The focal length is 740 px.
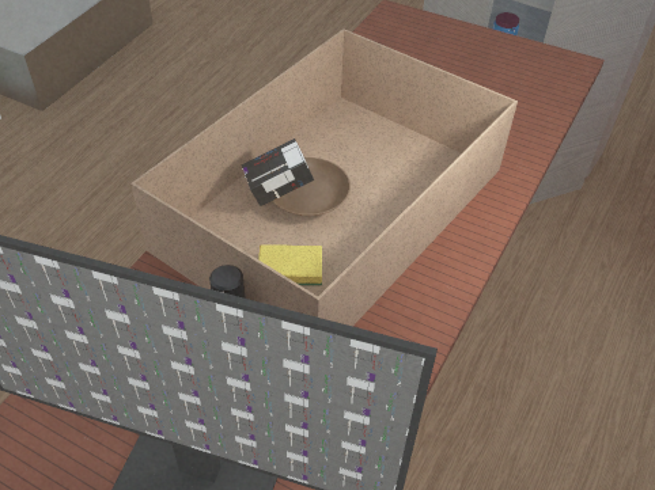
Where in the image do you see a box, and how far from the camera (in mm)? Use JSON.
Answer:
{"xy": [277, 173], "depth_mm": 1366}

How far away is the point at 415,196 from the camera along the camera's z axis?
1.47 meters

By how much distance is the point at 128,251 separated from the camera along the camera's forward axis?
7.437ft

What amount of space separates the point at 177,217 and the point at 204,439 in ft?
1.35

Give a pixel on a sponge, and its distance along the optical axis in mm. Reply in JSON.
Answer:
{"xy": [295, 262], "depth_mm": 1306}

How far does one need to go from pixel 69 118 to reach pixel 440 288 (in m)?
1.89

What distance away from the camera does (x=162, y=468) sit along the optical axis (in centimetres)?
105.6

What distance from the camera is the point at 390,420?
754mm

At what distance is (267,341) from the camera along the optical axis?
2.354 feet

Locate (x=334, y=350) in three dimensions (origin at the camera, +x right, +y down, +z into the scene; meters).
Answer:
(0.007, 0.100, 0.695)

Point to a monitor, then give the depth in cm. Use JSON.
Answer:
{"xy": [186, 382], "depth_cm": 82.8}

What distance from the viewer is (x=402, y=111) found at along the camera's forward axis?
1.59 m

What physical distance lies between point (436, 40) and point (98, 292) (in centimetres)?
132.8

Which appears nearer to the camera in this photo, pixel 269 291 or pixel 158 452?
pixel 158 452

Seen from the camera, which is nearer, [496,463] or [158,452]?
[158,452]

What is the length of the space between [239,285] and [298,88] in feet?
1.77

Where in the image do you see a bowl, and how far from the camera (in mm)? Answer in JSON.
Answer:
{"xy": [318, 192], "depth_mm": 1464}

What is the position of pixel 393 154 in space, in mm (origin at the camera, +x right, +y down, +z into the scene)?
(136, -188, 1552)

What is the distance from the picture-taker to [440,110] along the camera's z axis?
1524 millimetres

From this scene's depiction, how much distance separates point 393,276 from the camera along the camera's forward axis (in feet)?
4.27
